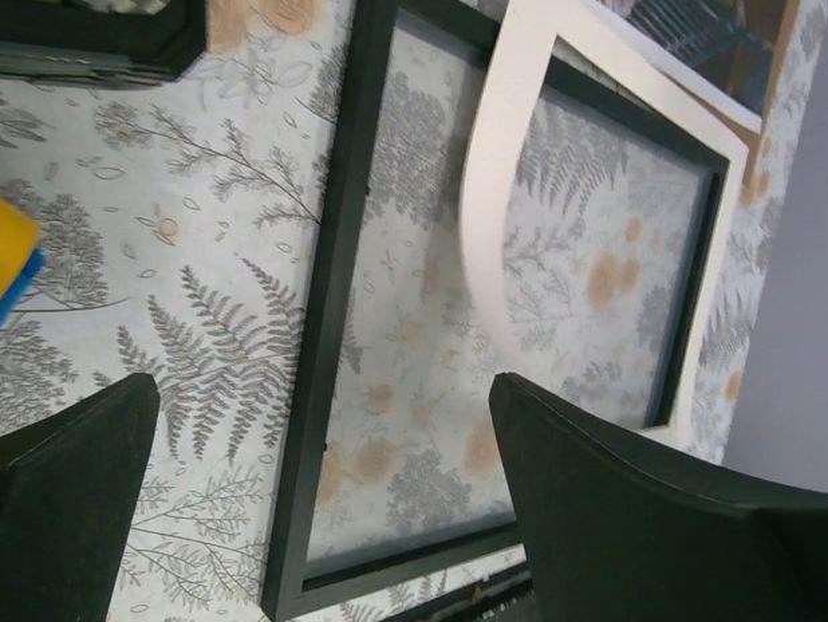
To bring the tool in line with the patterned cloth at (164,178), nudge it left.
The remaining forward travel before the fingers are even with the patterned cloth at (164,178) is 113 mm.
